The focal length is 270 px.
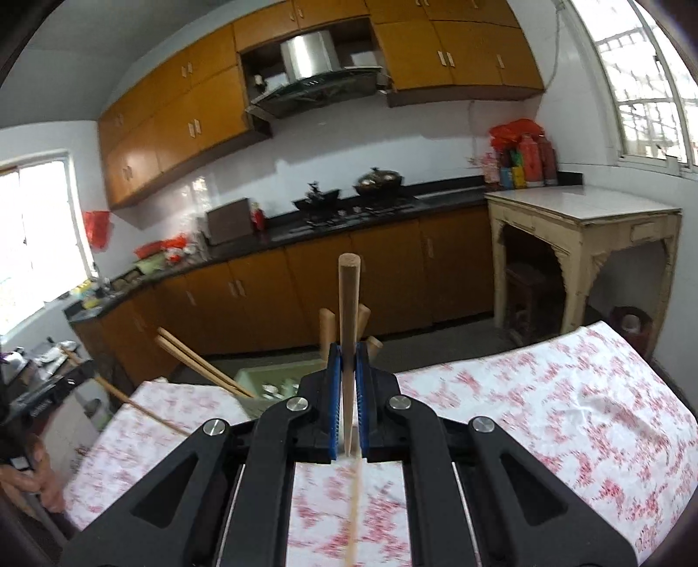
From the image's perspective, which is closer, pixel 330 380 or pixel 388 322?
pixel 330 380

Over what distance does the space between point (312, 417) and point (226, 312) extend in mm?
1780

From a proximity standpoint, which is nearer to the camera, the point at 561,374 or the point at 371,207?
the point at 561,374

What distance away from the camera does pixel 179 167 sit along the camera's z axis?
62.26 inches

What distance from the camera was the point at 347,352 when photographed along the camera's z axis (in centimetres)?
11.4

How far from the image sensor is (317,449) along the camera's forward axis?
2.57 inches

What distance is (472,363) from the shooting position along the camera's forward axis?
45.5cm

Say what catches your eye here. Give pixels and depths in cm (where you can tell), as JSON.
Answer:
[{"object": "cream side table", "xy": [585, 227]}, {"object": "basket", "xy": [270, 380], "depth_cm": 35.7}]

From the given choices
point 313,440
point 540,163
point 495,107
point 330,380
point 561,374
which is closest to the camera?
point 313,440

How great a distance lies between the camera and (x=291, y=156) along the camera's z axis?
1800mm

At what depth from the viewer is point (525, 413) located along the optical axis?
12.31 inches

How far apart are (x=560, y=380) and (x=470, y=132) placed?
1893 millimetres

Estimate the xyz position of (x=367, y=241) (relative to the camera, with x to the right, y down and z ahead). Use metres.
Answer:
(0.098, -0.223, 1.428)

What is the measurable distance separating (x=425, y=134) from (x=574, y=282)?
150.4 cm

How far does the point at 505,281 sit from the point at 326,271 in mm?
984

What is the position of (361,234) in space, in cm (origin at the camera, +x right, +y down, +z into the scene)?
(6.9, -25.9, 141.7)

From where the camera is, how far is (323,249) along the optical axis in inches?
57.48

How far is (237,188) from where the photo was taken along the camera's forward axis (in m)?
1.911
